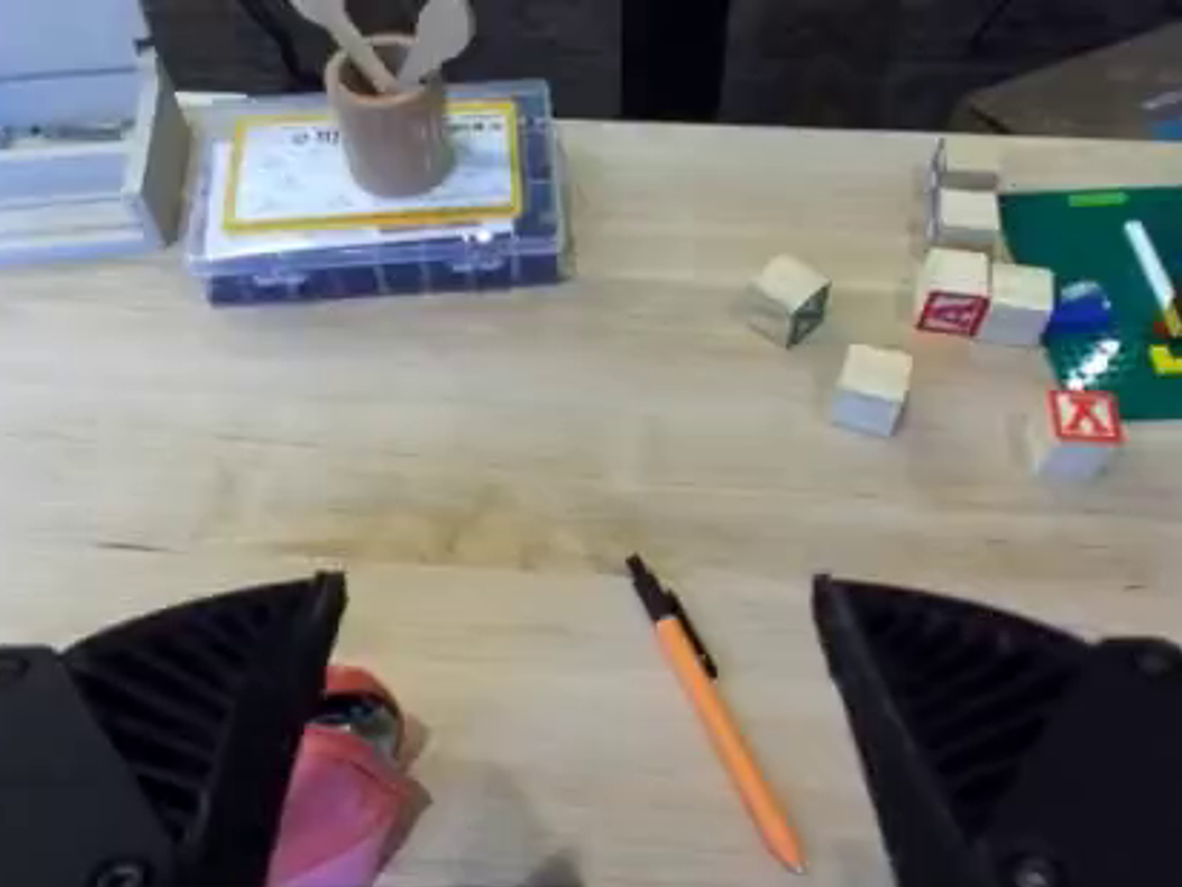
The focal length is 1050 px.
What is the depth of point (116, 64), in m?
0.611
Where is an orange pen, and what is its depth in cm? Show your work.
Location: (681, 647)
Edge pixels: (633, 555), (802, 871)
Size in the image = sqrt((802 - 633)^2 + (871 - 555)^2) = 358 px
Actual size: about 14.9 cm
Distance from the camera = focal length * actual size / size in the image = 1050 * 14.9 / 358 = 43.7 cm
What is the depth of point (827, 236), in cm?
58.7
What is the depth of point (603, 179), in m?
0.615
